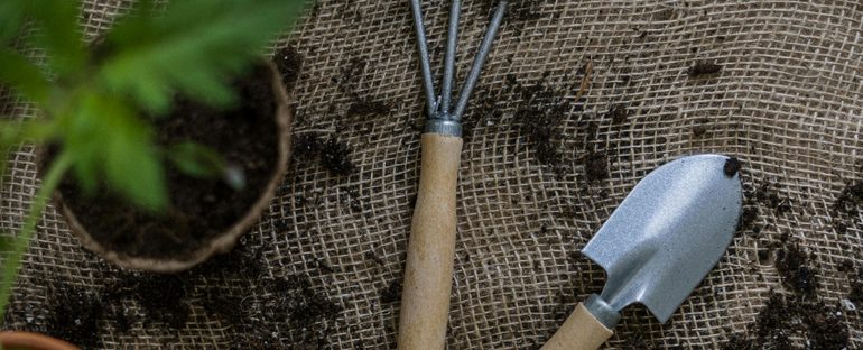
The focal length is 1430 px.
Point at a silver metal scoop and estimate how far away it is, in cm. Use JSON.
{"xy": [667, 236], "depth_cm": 61.8}
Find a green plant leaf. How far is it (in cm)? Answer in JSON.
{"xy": [114, 150], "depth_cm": 43.6}
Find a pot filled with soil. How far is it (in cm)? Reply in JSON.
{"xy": [195, 196], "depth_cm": 55.3}
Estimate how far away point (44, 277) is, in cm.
63.1
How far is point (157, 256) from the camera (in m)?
0.56
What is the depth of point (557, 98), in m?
0.64
